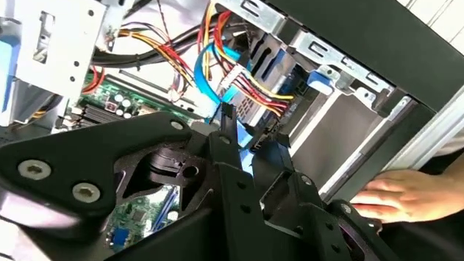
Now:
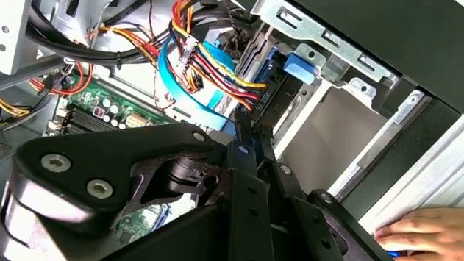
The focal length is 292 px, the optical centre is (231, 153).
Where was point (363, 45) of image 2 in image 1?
[370, 67]
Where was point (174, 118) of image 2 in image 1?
[181, 106]
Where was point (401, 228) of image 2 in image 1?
[375, 186]
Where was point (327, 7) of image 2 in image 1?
[348, 42]
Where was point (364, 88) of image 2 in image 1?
[366, 94]
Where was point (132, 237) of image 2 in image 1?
[144, 215]
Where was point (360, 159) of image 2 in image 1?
[362, 148]
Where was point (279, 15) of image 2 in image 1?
[310, 47]
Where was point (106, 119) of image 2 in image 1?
[119, 113]
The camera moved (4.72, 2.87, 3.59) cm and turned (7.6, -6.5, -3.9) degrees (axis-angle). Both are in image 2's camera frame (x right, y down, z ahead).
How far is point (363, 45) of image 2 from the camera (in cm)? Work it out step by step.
Match in image 1: (370, 67)
Lens distortion: small
Without the rotation = (370, 67) rotated by (-7.6, 6.5, 3.9) degrees = (413, 115)
Disparity in y = 115 - 45 = 70 px
Pixels from centre = 115 - 153 = -38 px
Depth = (focal length * move down - pixels from centre * move ahead) / disparity = (292 * 2.87 - (-38) * 3.59) / 70 = (838.04 - (-136.42)) / 70 = 974.46 / 70 = 13.9 cm
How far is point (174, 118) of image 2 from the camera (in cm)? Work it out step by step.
Match in image 1: (181, 106)
Lens distortion: small
Without the rotation = (181, 106) rotated by (-7.6, 6.5, 3.9) degrees = (217, 143)
Disparity in x = 217 - 174 = 43 px
Pixels from centre = 217 - 231 = -14 px
Depth = (focal length * move right - pixels from centre * move ahead) / disparity = (292 * 4.72 - (-14) * 3.59) / 43 = (1378.24 - (-50.26)) / 43 = 1428.5 / 43 = 33.2 cm
